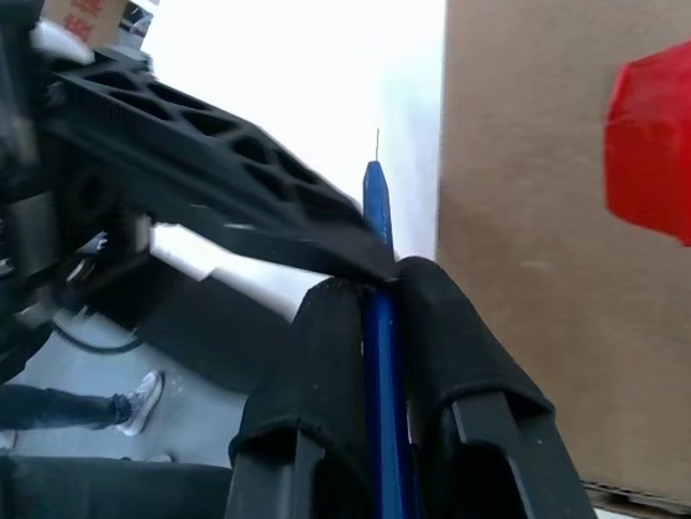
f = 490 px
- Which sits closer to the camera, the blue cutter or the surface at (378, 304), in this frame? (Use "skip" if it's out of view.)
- The surface at (378, 304).
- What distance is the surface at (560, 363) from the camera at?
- 0.117 metres.
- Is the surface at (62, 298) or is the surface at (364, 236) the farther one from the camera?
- The surface at (62, 298).
